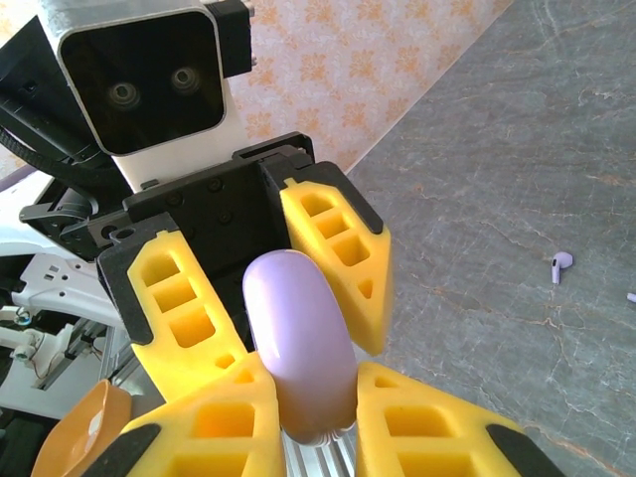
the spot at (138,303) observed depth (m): 0.11
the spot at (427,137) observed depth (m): 0.63
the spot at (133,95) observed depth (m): 0.12
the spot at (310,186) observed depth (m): 0.14
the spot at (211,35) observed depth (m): 0.12
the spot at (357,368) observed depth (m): 0.08
